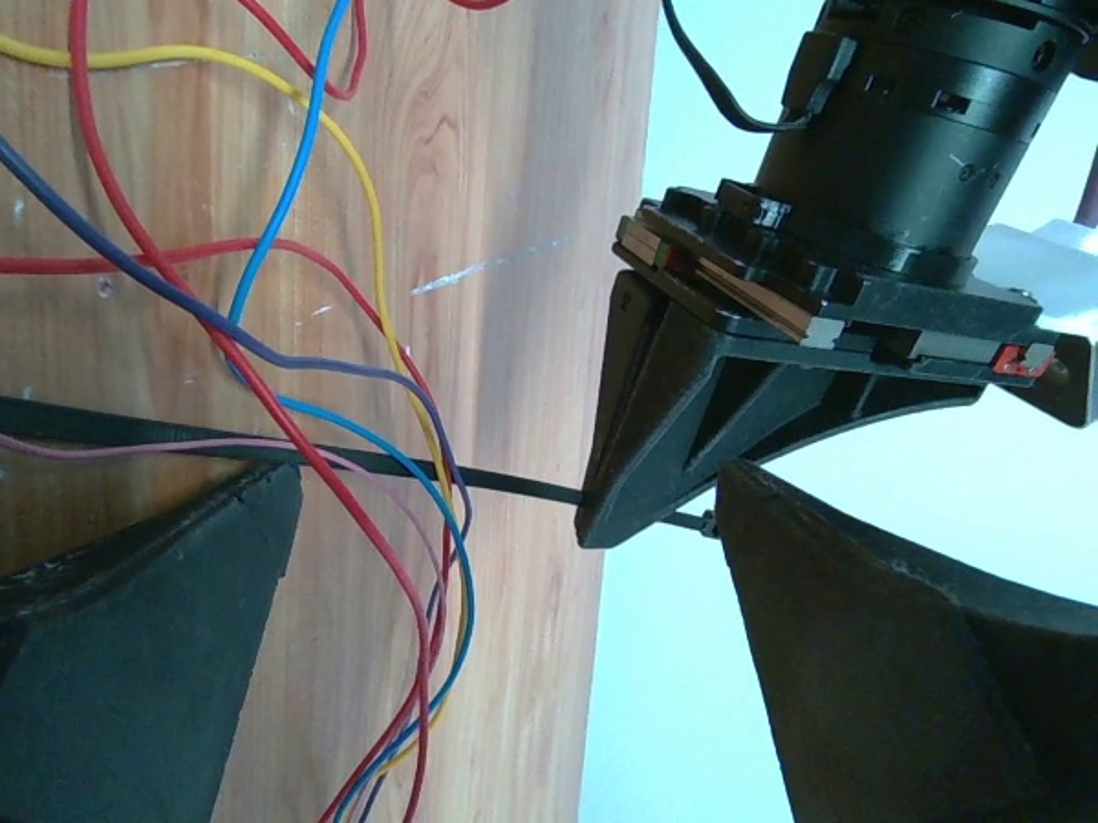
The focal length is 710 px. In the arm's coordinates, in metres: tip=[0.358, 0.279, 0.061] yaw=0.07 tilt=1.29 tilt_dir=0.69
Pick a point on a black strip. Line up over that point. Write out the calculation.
Black strip: at (22, 419)
Spot straight below the gripper: (311, 448)
Error right in the picture ≈ -0.063 m
Error up in the picture ≈ 0.027 m
Picture right, in the arm's axes = (cos(yaw), sin(yaw)) = (cos(0.07), sin(0.07)) = (0.998, 0.070)
Picture up, in the arm's axes = (-sin(yaw), cos(yaw)) = (-0.070, 0.998)
Move = error right × picture right + error up × picture up = -0.063 × (0.998, 0.070) + 0.027 × (-0.070, 0.998) = (-0.065, 0.023) m
New position = tip + move = (0.358, 0.279) + (-0.065, 0.023) = (0.293, 0.302) m
Length of the move = √((-0.065)² + 0.023²) = 0.069 m
Lined up before the move (within 0.02 m)? 0.069 ≥ 0.02, so no
